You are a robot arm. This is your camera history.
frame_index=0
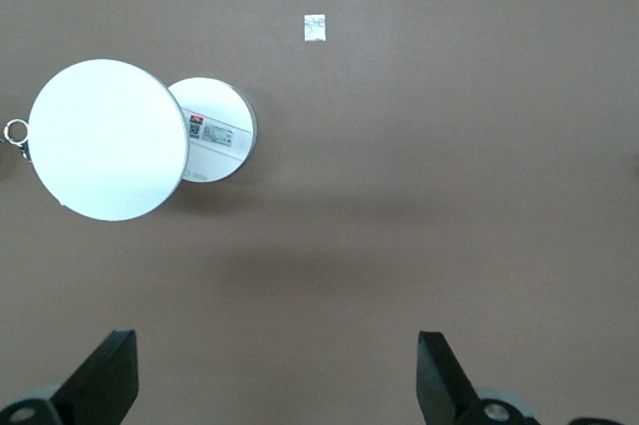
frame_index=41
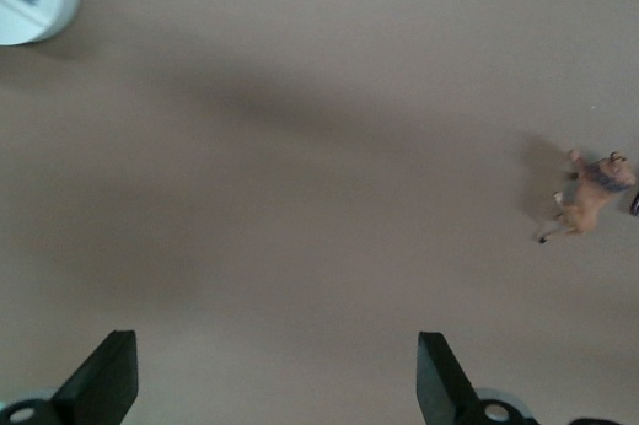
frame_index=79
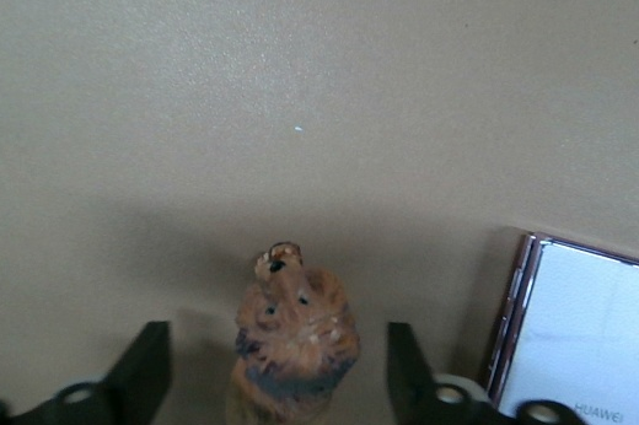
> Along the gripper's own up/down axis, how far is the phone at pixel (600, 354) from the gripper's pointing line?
In the gripper's frame, the phone at pixel (600, 354) sits relative to its pointing line, up or down, at 1.1 cm down.
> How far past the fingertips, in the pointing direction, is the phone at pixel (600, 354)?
The approach depth from the fingertips to the phone at pixel (600, 354) is about 1.2 cm.
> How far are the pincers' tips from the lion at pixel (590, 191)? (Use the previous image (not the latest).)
The lion at pixel (590, 191) lies roughly 42.8 cm from the fingertips.
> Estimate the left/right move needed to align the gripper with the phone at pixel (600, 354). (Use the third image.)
The lateral shift required before the jaws line up with the phone at pixel (600, 354) is 12.0 cm right.
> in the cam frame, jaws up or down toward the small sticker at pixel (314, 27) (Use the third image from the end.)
Aiming the end effector at the small sticker at pixel (314, 27) requires, in the camera image, a move up.
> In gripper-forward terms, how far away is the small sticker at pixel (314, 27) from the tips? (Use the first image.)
The small sticker at pixel (314, 27) lies ahead of the gripper tips, along the gripper axis, by 39.8 cm.
